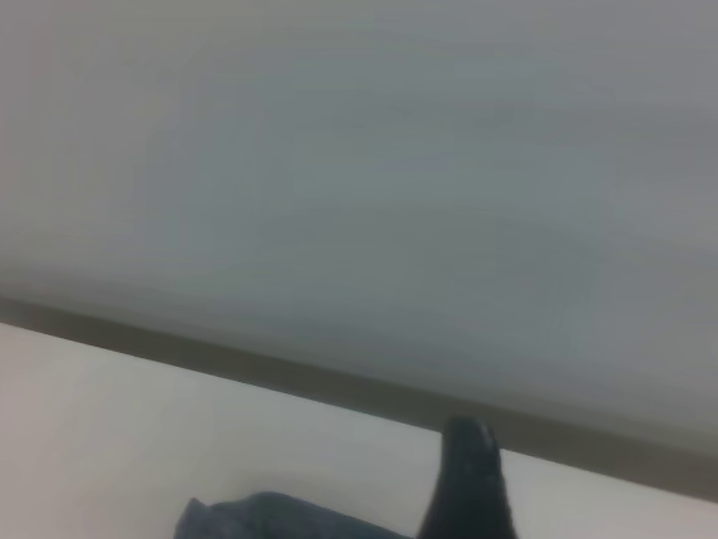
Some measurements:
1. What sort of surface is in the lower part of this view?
It is a plain, pale off-white surface below a darker diagonal strip.
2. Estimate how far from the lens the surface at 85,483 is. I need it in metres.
0.680 m.
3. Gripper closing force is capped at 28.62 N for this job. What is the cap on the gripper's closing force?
The closing force is capped at 28.62 N.
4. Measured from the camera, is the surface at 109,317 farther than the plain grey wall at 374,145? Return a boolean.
True
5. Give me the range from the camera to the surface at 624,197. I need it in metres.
0.487 m.
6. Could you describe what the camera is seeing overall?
The view is mostly a plain, blurry grey surface above a paler one, with a darker brownish-grey strip running diagonally between them. At the bottom edge there is a dark upright shape with a rounded top, and to its left a dark, bluish-grey shape that looks soft or rumpled.
